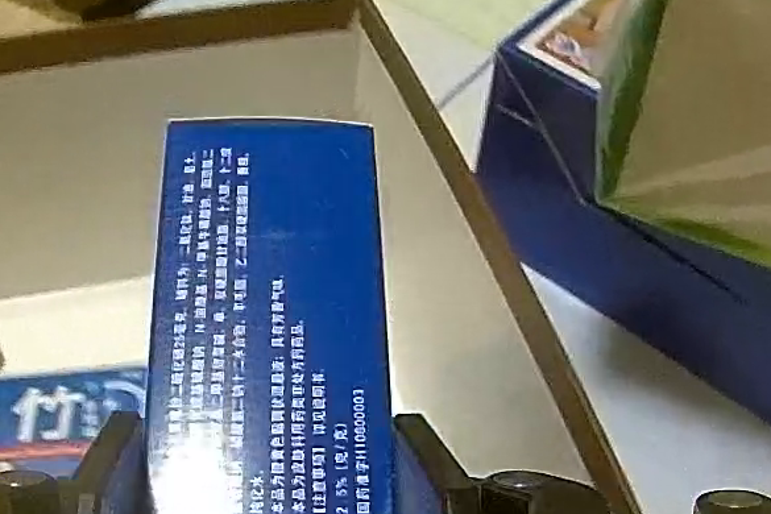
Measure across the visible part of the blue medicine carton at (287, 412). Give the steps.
Actual span ≈ 3.4 cm
Edge pixels: (143, 414), (391, 411)
Span in pixels = √((391 - 143)² + (414 - 411)²) = 248 px
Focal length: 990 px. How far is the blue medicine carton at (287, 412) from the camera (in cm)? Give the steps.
Depth = focal length × actual span / span in pixels = 990 × 3.4 / 248 = 13.6 cm
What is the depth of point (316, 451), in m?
0.13
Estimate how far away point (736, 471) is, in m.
0.30
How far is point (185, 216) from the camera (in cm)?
15.0
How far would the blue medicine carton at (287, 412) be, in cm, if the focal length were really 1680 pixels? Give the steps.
Depth = focal length × actual span / span in pixels = 1680 × 3.4 / 248 = 23.0 cm
